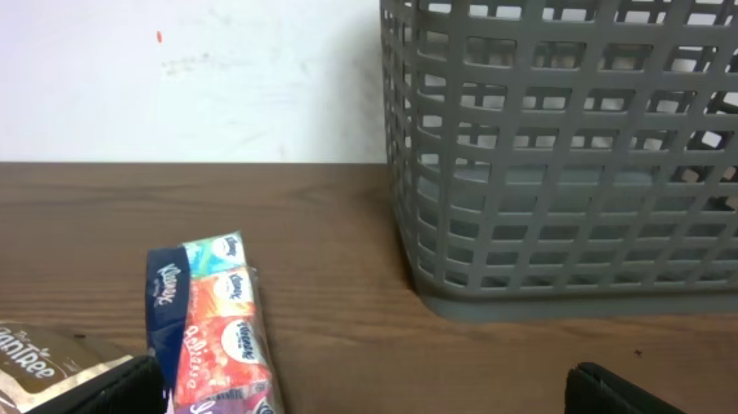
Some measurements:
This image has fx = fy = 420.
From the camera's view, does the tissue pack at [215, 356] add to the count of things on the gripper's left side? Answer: yes
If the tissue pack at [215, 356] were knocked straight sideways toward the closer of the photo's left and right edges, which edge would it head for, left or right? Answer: left
